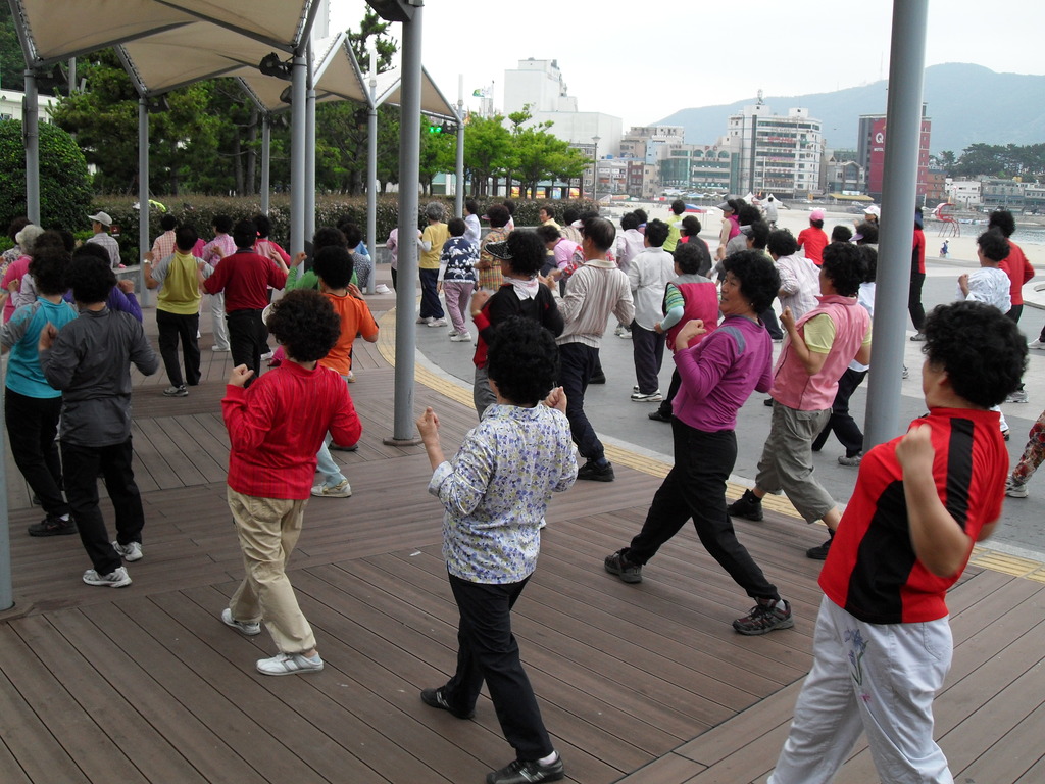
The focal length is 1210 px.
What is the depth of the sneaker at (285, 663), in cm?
467.3
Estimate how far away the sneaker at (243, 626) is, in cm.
505.0
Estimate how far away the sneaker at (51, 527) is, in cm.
642.2
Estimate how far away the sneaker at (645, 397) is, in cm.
1050.0
